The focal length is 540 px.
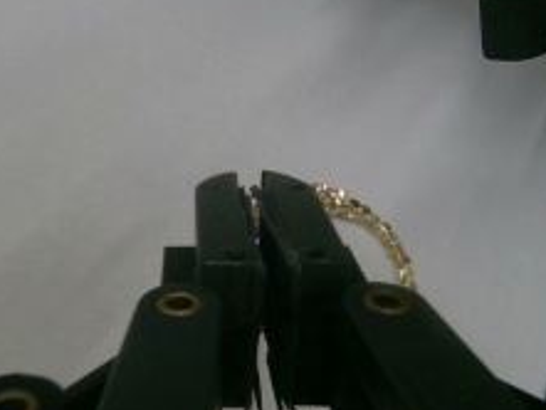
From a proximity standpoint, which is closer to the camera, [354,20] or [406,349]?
[406,349]

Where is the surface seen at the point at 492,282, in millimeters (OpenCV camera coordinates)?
(68, 24, 182)

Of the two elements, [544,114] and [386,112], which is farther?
[544,114]

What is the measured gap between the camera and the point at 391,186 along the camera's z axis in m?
0.191

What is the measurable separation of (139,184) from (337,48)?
4.08 inches

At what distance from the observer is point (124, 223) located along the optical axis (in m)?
0.158

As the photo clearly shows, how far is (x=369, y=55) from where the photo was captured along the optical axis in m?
0.223

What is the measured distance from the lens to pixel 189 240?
0.529 feet

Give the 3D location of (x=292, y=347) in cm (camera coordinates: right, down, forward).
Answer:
(0.3, 2.1, 8.3)

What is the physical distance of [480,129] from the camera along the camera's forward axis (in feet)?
0.710

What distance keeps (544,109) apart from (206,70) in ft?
0.451

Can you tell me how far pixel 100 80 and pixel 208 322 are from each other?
0.454ft

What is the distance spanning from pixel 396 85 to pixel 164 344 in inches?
6.96

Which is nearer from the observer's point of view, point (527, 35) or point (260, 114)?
point (527, 35)

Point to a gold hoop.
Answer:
[371,235]

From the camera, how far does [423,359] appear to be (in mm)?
66

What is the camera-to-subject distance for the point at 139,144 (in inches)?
6.84

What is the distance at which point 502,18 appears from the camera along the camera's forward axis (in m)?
0.147
